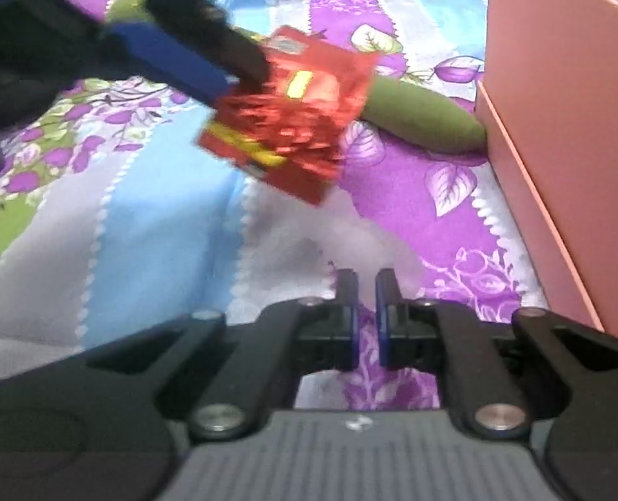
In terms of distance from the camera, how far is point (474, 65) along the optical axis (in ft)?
1.10

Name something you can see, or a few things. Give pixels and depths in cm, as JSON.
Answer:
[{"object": "bed", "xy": [108, 231], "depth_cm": 22.8}]

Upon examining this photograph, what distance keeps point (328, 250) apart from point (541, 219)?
0.09 meters

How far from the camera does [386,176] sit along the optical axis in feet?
0.85

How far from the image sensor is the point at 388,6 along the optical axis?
43.8cm

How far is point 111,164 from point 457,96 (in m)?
0.23

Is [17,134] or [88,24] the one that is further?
[17,134]

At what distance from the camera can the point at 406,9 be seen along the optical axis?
42.8 centimetres

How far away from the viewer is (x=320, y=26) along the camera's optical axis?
1.322 feet

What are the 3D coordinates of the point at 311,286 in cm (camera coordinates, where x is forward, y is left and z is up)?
(19.8, -0.1, -1.5)

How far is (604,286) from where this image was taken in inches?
4.84

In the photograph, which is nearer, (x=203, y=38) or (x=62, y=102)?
(x=203, y=38)

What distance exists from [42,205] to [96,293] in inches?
3.57

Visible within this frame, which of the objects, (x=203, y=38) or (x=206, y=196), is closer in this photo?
(x=203, y=38)

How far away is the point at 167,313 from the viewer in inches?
7.57

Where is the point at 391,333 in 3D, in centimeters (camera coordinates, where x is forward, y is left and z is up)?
(10.6, -1.8, -1.9)

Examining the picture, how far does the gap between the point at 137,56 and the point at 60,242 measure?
0.11 m

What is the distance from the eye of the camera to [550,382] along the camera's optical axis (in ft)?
0.25
